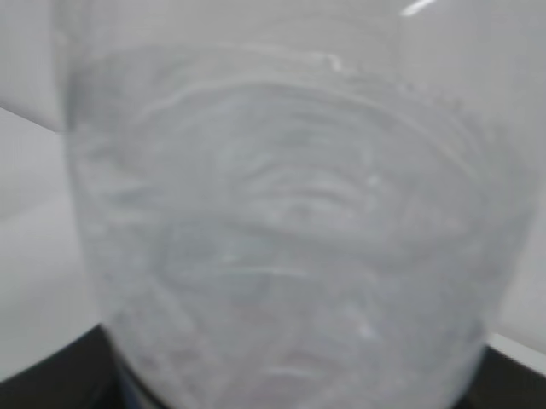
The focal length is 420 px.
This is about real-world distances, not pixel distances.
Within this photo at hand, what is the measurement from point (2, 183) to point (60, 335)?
0.26 metres

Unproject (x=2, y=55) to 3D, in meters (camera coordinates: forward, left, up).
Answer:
(0.666, 0.431, 0.211)

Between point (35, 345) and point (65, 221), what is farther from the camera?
point (65, 221)

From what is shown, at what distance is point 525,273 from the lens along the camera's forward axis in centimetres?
37.0

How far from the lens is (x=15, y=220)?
0.44 metres

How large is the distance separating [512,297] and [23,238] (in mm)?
464

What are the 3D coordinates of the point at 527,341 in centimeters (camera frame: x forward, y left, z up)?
(37.7, -22.6, -13.6)

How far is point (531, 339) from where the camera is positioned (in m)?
0.37

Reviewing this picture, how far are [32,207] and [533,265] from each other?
1.641 ft

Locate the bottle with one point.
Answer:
(290, 256)

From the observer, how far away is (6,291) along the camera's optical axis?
354 mm

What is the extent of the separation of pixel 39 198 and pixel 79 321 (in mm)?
201

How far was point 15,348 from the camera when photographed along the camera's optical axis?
1.014 ft

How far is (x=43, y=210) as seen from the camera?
1.500ft

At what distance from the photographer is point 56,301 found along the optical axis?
0.35 m

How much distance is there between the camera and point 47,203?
47.0 cm
